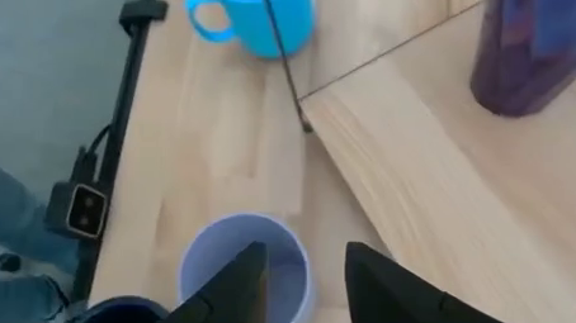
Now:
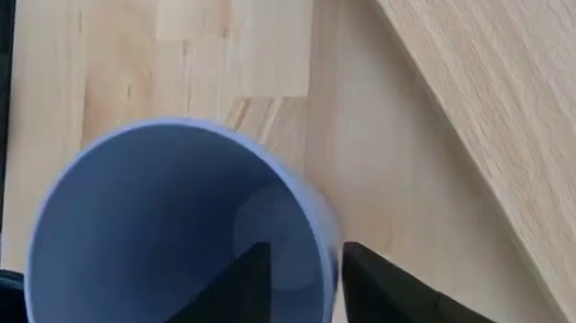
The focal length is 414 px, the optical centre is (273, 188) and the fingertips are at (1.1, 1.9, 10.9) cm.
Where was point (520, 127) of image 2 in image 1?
[413, 241]
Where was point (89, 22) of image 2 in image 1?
[168, 163]
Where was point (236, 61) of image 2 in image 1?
[257, 191]
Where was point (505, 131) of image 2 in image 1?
[405, 241]
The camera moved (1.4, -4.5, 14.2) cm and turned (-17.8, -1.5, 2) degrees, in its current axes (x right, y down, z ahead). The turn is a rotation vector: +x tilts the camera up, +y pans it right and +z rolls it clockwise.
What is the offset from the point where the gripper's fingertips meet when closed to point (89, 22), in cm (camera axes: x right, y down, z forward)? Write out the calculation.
In image 1: (168, 163)
Lens distortion: small
Without the rotation = (168, 163) rotated by (17.8, 1.5, -2) degrees = (169, 31)
Disparity in x = 169 - 89 = 80 px
Pixels from centre = 169 - 273 = -104 px
Depth = (focal length * move right - pixels from centre * move ahead) / disparity = (414 * 1.4 - (-104) * 14.2) / 80 = (579.6 - (-1476.8)) / 80 = 2056.4 / 80 = 25.7 cm
Right of the camera: about -11.6 cm
Down from the camera: about -10.5 cm
Offset = (right, down, depth) - fingertips = (-11.6, -10.5, 25.7) - (1.1, 1.9, 10.9) = (-12.7, -12.4, 14.8) cm
If I closed now, would that point be between the fingertips? no
